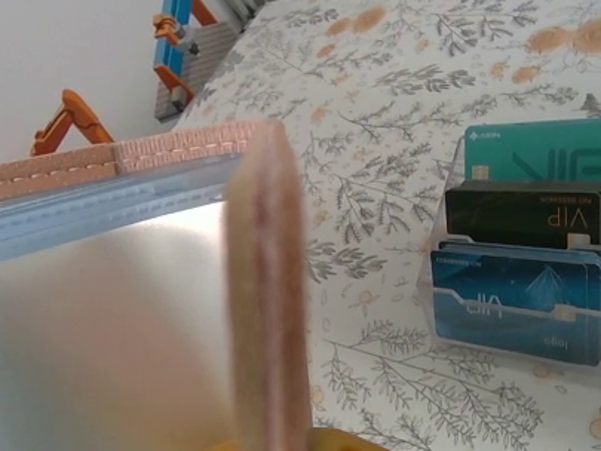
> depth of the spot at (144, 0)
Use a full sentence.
The distance from the camera to the spot at (144, 0) comes out to 31.4 inches.
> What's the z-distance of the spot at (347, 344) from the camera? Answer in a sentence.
The estimated depth of the spot at (347, 344) from the camera is 15.6 inches.
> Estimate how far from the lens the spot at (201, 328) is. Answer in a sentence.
The photo places the spot at (201, 328) at a depth of 3.9 inches.
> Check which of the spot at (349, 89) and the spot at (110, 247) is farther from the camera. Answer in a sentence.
Comparing how far the spot at (349, 89) and the spot at (110, 247) are from the camera, the farther is the spot at (349, 89).
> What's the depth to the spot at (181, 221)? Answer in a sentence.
By my estimate, the spot at (181, 221) is 3.8 inches from the camera.
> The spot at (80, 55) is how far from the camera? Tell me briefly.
The depth of the spot at (80, 55) is 29.3 inches.
